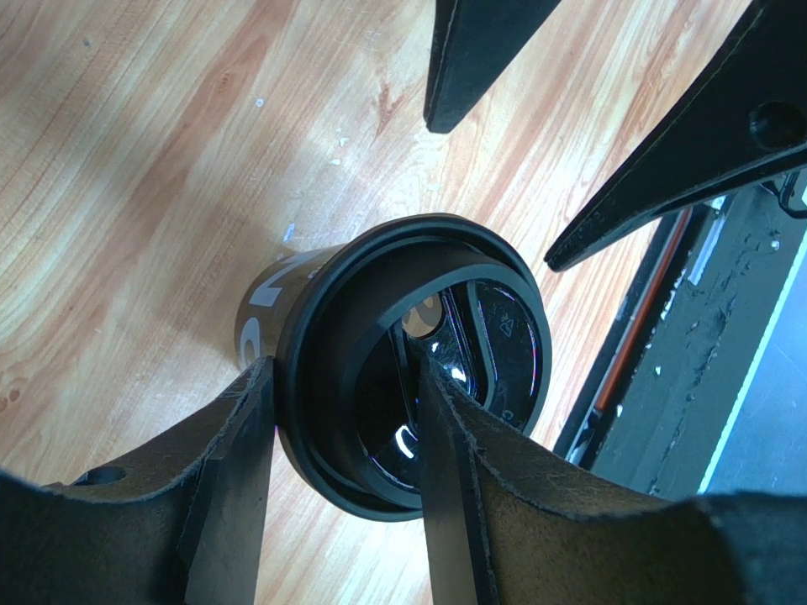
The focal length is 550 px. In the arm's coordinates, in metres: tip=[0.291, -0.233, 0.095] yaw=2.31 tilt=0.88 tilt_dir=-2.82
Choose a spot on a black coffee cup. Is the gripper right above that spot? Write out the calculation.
Black coffee cup: at (347, 303)
Where the gripper would land: (346, 377)
Error right in the picture ≈ -0.004 m
Error up in the picture ≈ 0.021 m
Picture right, in the arm's axes = (cos(yaw), sin(yaw)) = (cos(2.31), sin(2.31)) = (-0.674, 0.739)
Picture up, in the arm's axes = (-sin(yaw), cos(yaw)) = (-0.739, -0.674)
Move = error right × picture right + error up × picture up = -0.004 × (-0.674, 0.739) + 0.021 × (-0.739, -0.674) = (-0.013, -0.017) m
New position = tip + move = (0.291, -0.233) + (-0.013, -0.017) = (0.278, -0.250) m
Distance to move = √((-0.013)² + (-0.017)²) = 0.021 m
Lined up (within 0.02 m)? 0.021 ≥ 0.02, so no
